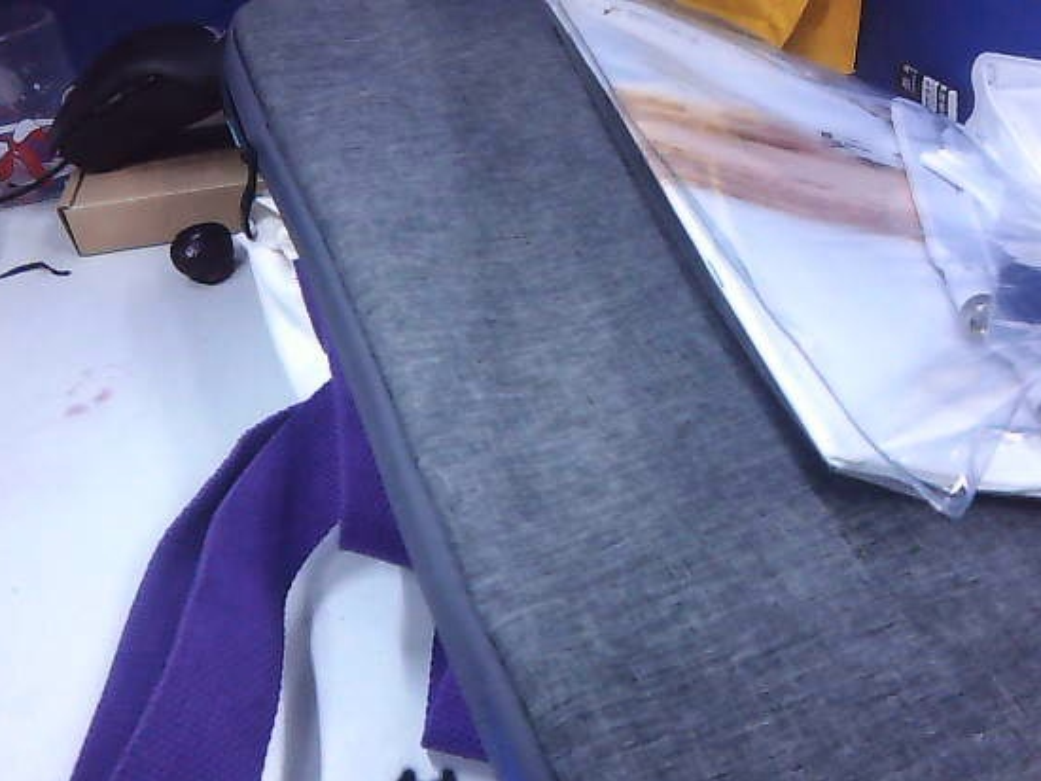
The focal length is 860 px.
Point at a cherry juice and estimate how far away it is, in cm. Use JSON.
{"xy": [88, 394], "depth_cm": 36.0}
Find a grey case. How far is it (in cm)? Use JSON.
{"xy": [648, 473], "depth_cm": 18.2}
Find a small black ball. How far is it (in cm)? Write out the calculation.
Location: (203, 250)
Opposite edges: (203, 224), (203, 284)
Size in the image = 284 - 224 = 60 px
Real size ≈ 2.9 cm
Depth = focal length * real size / size in the image = 860 * 2.9 / 60 = 41.6 cm
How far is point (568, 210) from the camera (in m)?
0.259
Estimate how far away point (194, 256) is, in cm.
41.1
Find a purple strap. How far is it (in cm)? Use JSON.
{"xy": [194, 643], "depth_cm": 20.0}
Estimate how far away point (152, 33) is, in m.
0.453
